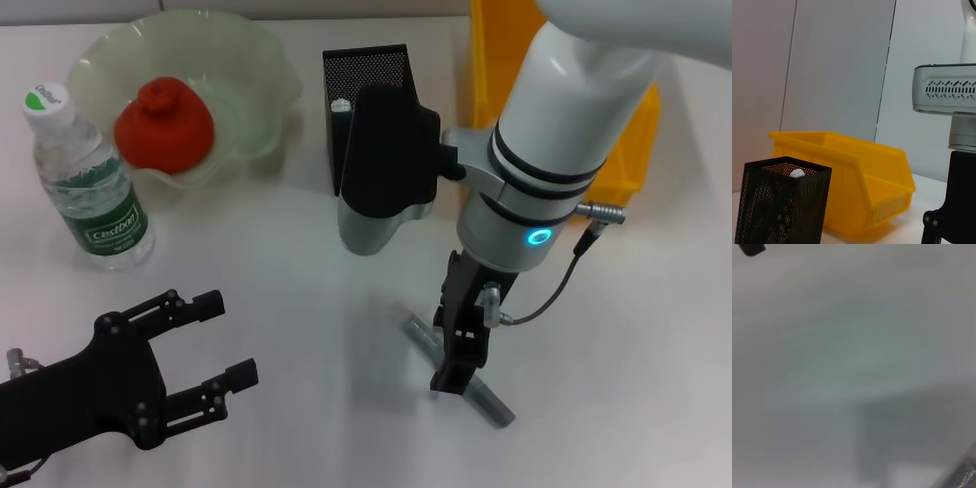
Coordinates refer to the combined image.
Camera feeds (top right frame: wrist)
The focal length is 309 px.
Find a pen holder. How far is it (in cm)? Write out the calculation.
Position in the image: (780, 203)
Endpoints: (740, 197), (825, 208)
Size in the image = √((825 - 740)² + (208 - 197)²) = 86 px
True size ≈ 9.7 cm
Depth = focal length · true size / size in the image = 309 · 9.7 / 86 = 34.9 cm
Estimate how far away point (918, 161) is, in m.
0.942
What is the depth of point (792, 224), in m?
0.330
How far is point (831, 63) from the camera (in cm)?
73.5
